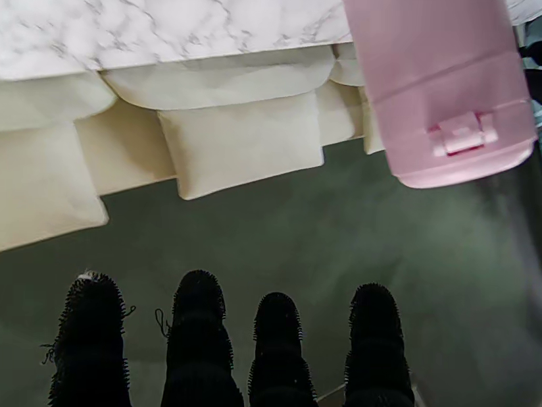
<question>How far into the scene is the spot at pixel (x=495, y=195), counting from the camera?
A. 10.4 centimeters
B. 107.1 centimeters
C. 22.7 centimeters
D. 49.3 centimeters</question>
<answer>B</answer>
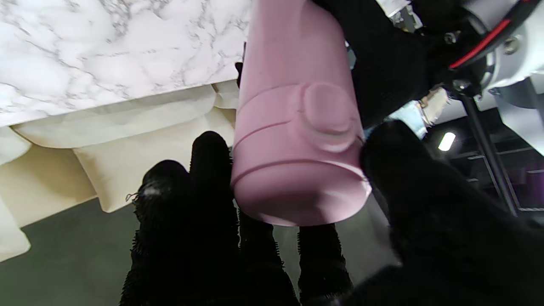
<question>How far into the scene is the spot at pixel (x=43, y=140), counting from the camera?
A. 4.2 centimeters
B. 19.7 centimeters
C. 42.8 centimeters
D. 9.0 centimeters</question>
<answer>C</answer>
